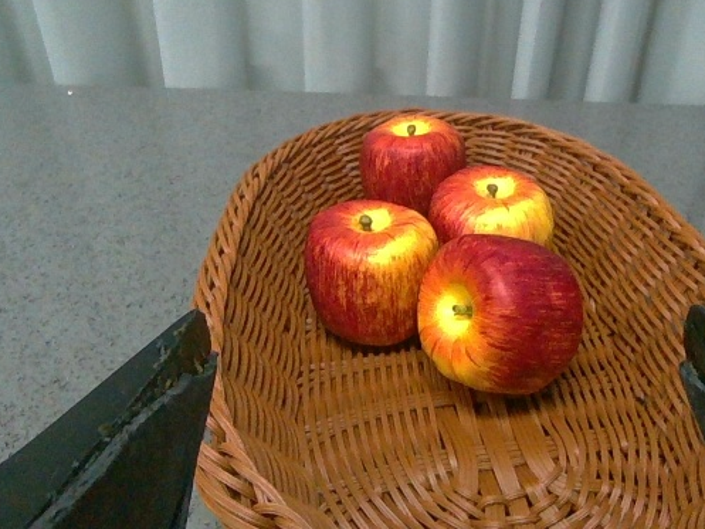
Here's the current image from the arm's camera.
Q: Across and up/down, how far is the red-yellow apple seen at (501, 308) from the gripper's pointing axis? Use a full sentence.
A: The gripper should go 3.6 cm to the right and 7.8 cm down.
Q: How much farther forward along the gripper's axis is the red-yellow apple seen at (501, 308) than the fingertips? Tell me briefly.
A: 9.2 cm more.
